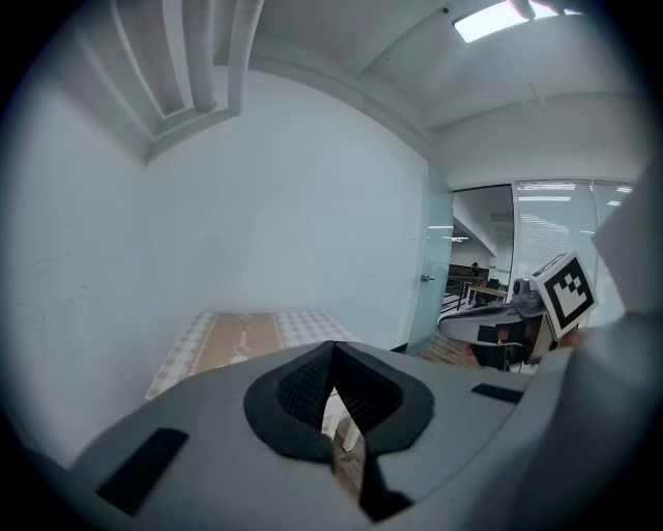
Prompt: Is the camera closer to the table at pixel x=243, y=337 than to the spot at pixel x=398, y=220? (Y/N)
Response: Y

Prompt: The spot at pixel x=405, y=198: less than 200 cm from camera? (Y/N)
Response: Y

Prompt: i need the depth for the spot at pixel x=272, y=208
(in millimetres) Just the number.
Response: 855

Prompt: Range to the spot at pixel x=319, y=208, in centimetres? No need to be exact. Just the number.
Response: 100

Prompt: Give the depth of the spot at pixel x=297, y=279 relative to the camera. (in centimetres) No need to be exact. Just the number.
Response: 98

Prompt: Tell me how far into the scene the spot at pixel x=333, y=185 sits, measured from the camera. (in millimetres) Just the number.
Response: 1017

